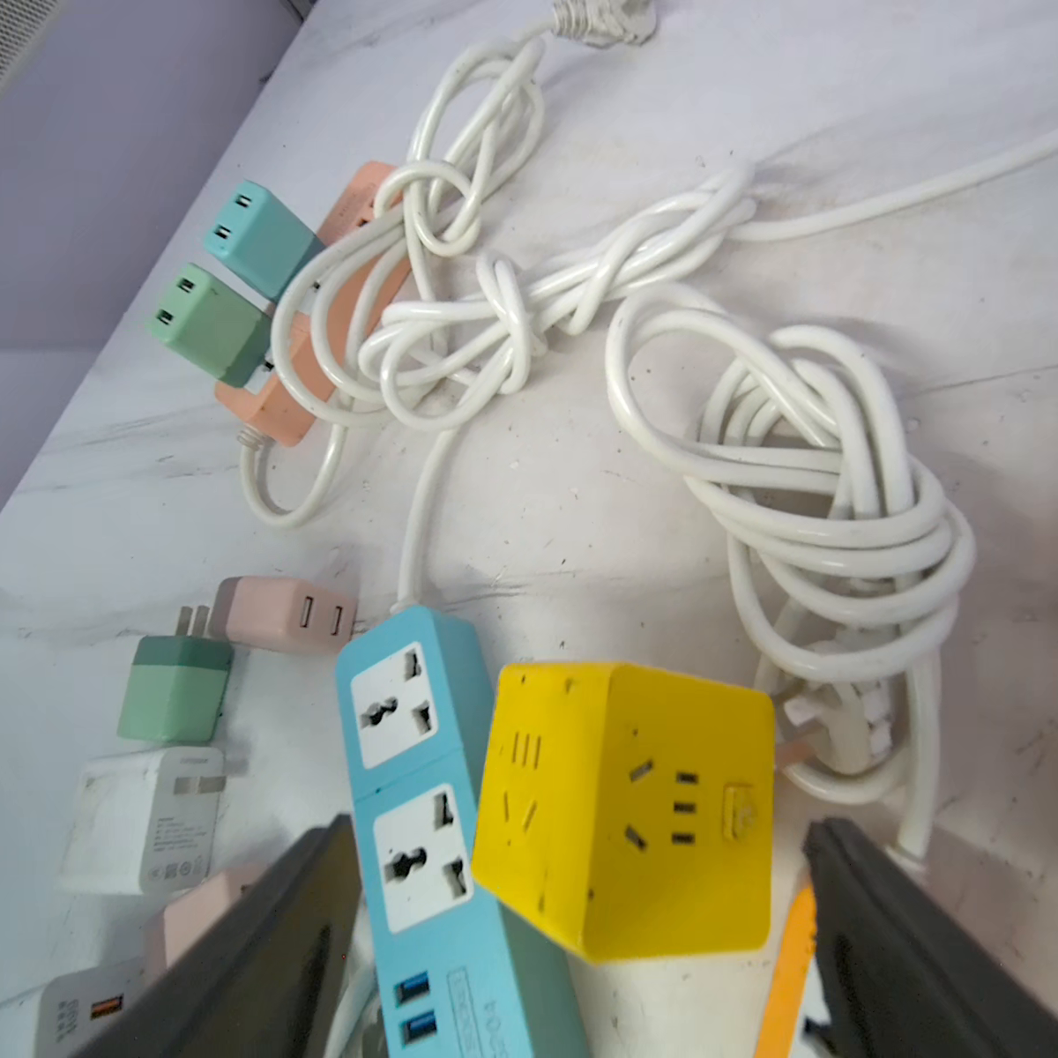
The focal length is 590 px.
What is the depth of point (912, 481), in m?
0.179
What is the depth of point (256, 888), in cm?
7.9
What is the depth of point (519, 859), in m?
0.150
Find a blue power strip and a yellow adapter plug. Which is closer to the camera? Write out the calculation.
Blue power strip: pixel (473, 979), depth ≈ 17.8 cm
Yellow adapter plug: pixel (631, 758), depth ≈ 13.9 cm
Depths: 13.9 < 17.8
Closer: yellow adapter plug
